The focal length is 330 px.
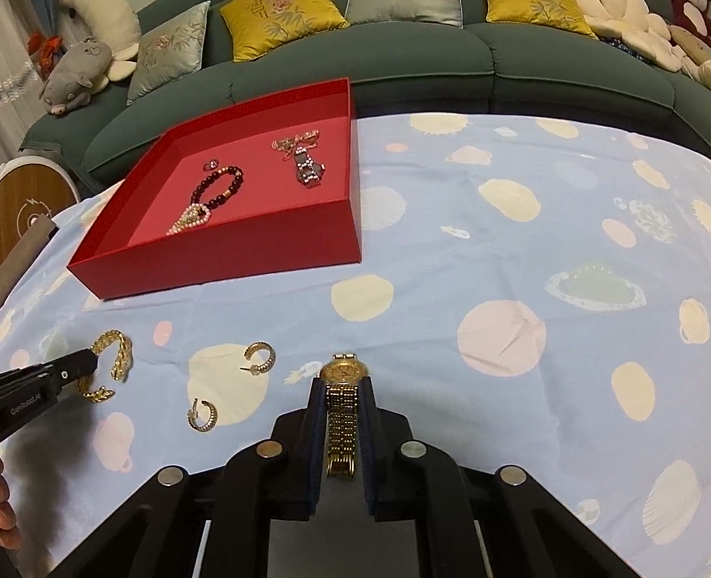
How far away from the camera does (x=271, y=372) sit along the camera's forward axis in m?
0.16

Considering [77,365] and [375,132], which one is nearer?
[77,365]

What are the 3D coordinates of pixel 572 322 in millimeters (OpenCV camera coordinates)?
(118, 17, 148)

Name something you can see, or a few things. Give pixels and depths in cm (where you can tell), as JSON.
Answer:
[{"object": "gold watch", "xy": [343, 374]}, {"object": "green sofa", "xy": [393, 69], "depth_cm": 66.5}]

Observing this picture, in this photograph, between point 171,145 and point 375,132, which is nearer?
point 375,132

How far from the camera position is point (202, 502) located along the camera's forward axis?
2.29 inches

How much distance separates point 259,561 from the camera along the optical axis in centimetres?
4.3

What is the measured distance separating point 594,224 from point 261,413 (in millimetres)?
248

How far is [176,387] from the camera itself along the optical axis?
166 mm

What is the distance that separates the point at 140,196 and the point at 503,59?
2.771ft

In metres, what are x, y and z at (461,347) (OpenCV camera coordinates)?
(0.052, 0.028, 0.154)

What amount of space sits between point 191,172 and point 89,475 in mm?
330

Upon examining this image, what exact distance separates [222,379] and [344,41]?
93.8 cm

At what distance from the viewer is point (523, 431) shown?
4.80 inches

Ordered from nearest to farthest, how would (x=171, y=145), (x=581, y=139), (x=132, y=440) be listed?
1. (x=132, y=440)
2. (x=581, y=139)
3. (x=171, y=145)

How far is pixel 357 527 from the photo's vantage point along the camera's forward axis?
0.11 m

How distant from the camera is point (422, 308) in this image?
0.17 metres

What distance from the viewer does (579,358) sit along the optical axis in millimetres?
135
